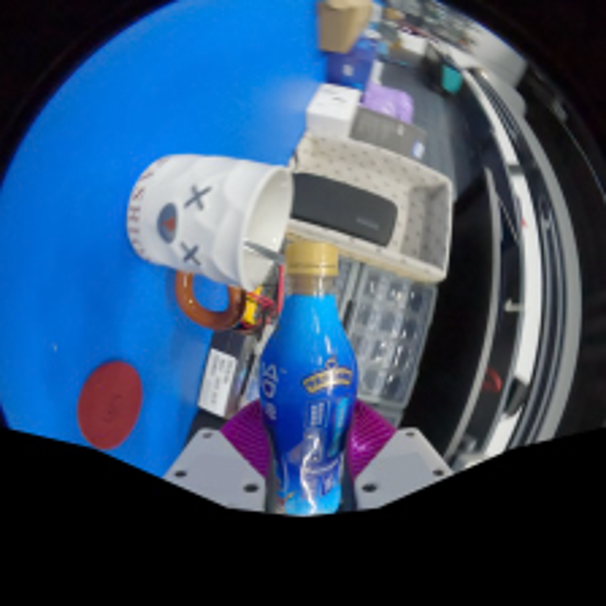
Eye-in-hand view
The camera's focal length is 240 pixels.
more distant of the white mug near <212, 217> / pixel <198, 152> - pixel <198, 152>
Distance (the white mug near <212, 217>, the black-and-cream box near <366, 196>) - 37.1 cm
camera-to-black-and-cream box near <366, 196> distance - 39.8 cm
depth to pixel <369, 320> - 47.1 cm
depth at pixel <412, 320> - 46.5 cm
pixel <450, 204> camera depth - 39.9 cm
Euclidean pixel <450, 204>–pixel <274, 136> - 37.3 cm
